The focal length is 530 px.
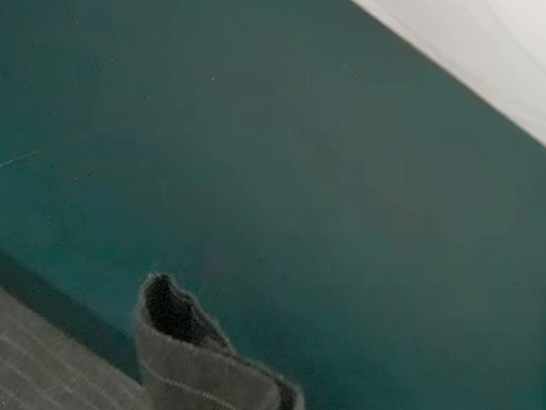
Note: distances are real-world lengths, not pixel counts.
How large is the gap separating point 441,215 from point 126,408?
12.41 inches

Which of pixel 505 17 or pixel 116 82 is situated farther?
pixel 505 17

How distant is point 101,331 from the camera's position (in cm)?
35.5

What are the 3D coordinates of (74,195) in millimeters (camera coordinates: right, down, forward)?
(-139, -6, 378)

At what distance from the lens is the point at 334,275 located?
432mm

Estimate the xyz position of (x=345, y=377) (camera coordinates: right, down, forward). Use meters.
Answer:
(0.056, 0.125, 0.407)

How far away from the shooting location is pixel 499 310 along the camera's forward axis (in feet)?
1.581

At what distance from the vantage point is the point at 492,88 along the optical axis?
554 millimetres

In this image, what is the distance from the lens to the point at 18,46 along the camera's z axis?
0.398 m

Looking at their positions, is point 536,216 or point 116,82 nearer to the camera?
point 116,82

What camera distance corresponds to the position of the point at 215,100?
444mm

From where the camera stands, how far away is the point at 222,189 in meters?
0.420

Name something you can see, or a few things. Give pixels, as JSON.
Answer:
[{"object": "cuff", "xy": [211, 380]}]

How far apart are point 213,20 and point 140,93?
0.321 feet

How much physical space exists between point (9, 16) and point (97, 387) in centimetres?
26.2

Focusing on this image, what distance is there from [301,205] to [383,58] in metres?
0.182

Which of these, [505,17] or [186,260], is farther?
[505,17]

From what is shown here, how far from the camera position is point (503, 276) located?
1.629ft
